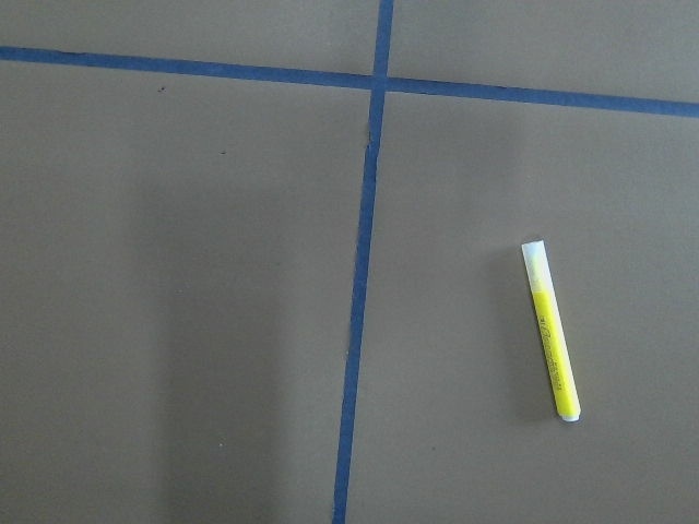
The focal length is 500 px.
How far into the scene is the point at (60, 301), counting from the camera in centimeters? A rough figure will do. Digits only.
38
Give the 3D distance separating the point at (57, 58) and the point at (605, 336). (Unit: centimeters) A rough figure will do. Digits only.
46
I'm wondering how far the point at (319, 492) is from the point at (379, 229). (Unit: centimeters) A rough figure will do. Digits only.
20
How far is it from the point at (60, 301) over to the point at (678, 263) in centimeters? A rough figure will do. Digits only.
46
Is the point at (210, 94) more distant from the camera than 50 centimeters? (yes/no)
no
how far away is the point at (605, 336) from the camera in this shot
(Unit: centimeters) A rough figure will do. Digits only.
37
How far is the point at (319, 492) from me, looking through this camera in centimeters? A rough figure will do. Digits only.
38
